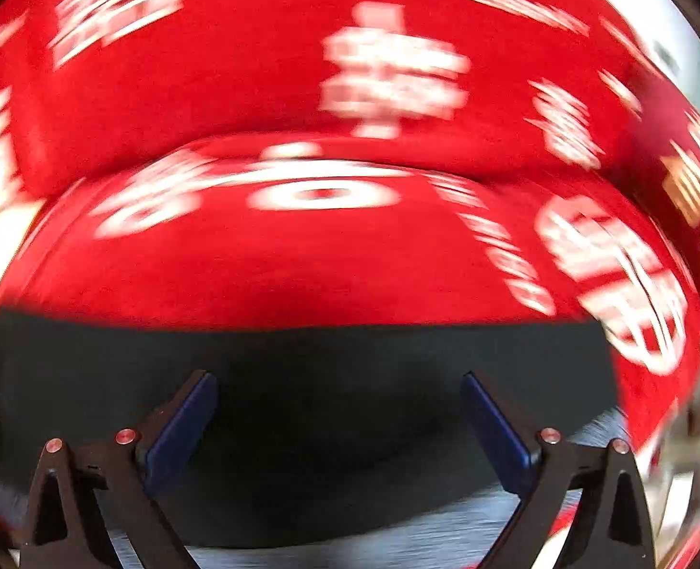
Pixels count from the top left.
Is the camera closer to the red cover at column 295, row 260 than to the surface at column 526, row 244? Yes.
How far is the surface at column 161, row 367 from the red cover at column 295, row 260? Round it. 12 cm.
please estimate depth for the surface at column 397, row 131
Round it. 37 cm.
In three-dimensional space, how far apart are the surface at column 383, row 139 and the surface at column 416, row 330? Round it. 29 cm.
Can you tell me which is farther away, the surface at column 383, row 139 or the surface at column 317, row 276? The surface at column 383, row 139.
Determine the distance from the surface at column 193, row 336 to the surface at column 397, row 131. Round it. 36 cm.
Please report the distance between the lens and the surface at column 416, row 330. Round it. 17 cm.
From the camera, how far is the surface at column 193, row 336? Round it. 16 cm.
